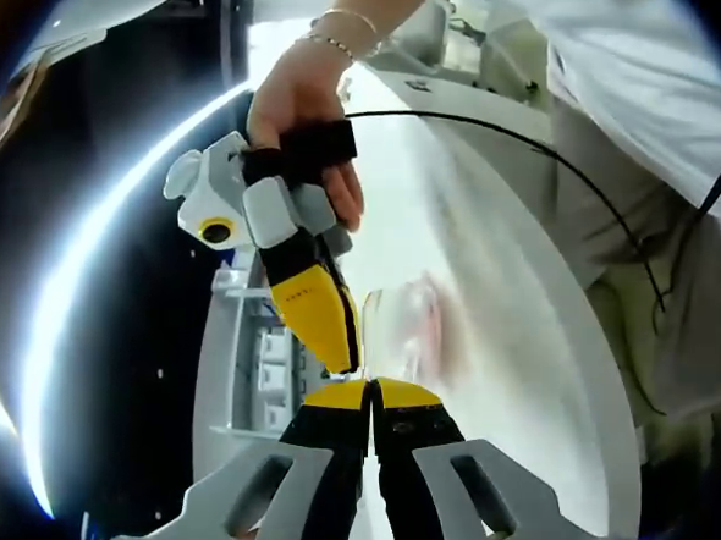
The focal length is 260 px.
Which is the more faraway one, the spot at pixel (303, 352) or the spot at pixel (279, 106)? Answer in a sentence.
The spot at pixel (303, 352) is the farther one.
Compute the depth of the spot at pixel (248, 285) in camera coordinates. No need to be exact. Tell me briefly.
Estimated at 2.8 m.
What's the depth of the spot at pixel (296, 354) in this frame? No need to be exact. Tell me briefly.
Maybe 2.8 m.
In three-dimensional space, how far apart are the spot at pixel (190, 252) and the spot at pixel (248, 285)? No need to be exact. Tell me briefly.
Close to 0.9 m.
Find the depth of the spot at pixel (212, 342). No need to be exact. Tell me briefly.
2.8 m from the camera.
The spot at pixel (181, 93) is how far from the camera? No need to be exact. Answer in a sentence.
It's 2.0 m away.
